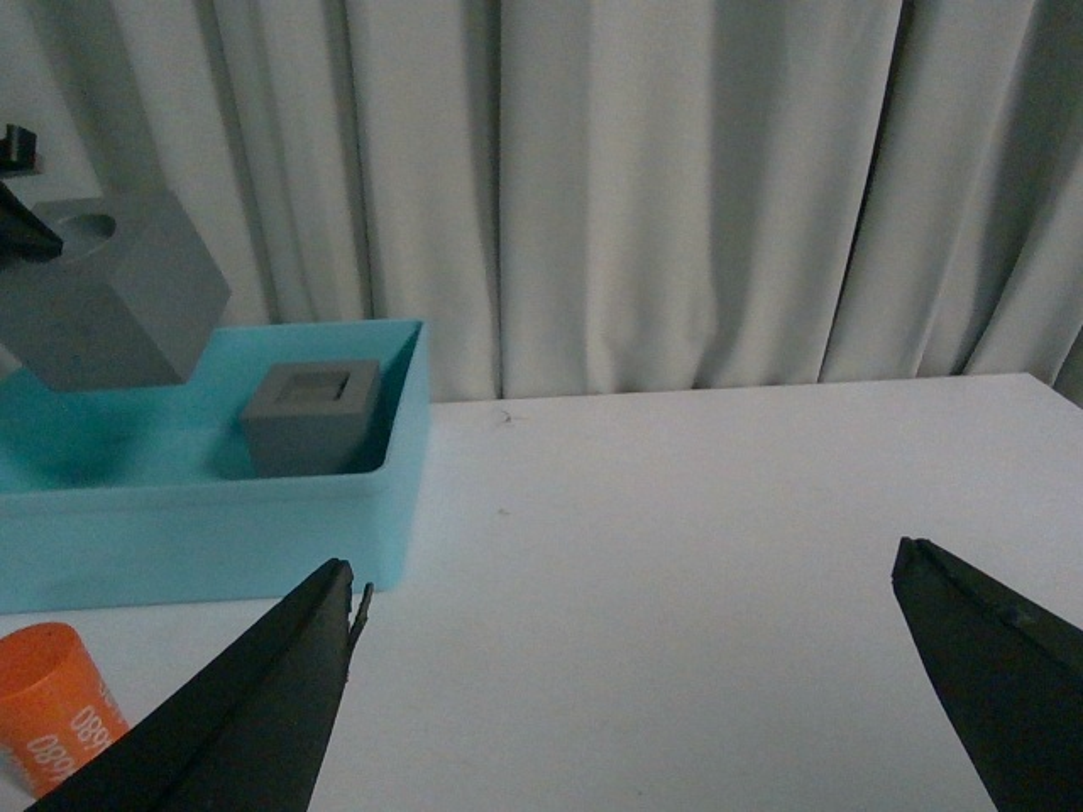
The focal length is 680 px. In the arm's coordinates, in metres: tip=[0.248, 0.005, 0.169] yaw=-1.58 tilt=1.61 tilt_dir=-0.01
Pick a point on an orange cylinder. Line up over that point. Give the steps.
Orange cylinder: at (61, 718)
Spot straight below the gripper: below the image
Offset right in the image ≈ -0.241 m
Offset up in the image ≈ 0.134 m
Image right, in the arm's axes = (cos(yaw), sin(yaw)) = (cos(-1.58), sin(-1.58)) = (-0.009, -1.000)
Image up, in the arm's axes = (-sin(yaw), cos(yaw)) = (1.000, -0.009)
Move = offset right * image right + offset up * image up = -0.241 * (-0.009, -1.000) + 0.134 * (1.000, -0.009) = (0.136, 0.240) m
Goal = tip + move = (0.248, 0.005) + (0.136, 0.240) = (0.384, 0.245) m
Distance to move = sqrt(0.136^2 + 0.240^2) = 0.276 m
Lined up to begin with (within 0.02 m)? 0.276 >= 0.02, so no
